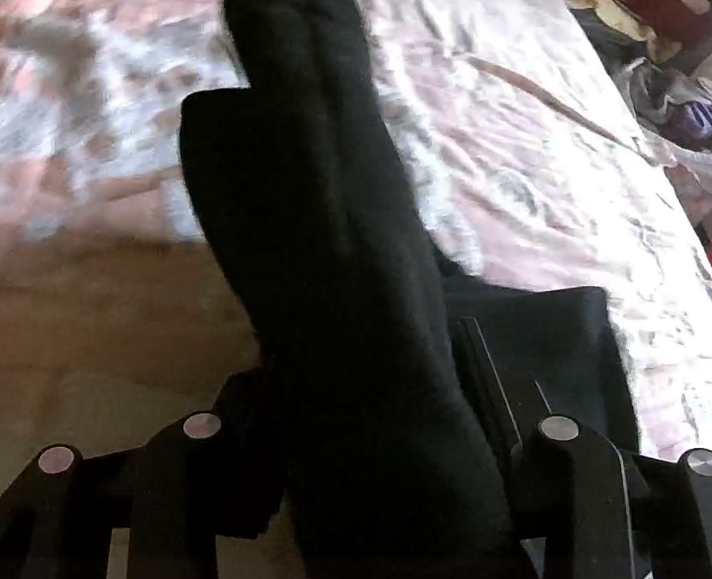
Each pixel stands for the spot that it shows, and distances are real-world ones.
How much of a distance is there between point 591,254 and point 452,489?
0.407 metres

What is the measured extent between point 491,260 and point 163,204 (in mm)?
229

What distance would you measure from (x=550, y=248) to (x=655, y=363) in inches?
5.93

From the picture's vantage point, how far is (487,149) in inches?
16.79

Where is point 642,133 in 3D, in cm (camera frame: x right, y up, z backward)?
(45.8, 23.4, -66.6)

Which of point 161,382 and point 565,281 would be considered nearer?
point 161,382

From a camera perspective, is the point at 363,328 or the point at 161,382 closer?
the point at 363,328

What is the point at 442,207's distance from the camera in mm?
356

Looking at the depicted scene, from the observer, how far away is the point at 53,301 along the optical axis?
0.673 feet

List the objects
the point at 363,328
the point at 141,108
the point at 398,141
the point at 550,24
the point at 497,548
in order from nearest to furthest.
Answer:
1. the point at 497,548
2. the point at 363,328
3. the point at 141,108
4. the point at 398,141
5. the point at 550,24

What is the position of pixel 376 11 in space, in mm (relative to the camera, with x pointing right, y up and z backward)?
(20, 297, -474)

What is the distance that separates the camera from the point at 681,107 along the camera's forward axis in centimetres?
119.5

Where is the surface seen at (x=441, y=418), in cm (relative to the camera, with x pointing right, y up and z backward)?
(1.5, -2.3, -8.5)

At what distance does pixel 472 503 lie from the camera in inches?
2.88

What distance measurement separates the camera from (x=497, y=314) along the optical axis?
0.306 metres

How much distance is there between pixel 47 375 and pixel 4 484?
5.6cm

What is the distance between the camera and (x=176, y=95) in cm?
29.3

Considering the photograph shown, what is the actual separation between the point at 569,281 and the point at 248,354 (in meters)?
0.273

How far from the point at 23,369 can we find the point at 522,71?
24.19 inches

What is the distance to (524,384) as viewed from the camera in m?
0.093

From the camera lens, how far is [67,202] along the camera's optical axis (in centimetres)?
22.9

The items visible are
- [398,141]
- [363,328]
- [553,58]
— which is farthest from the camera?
[553,58]

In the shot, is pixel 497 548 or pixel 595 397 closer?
pixel 497 548
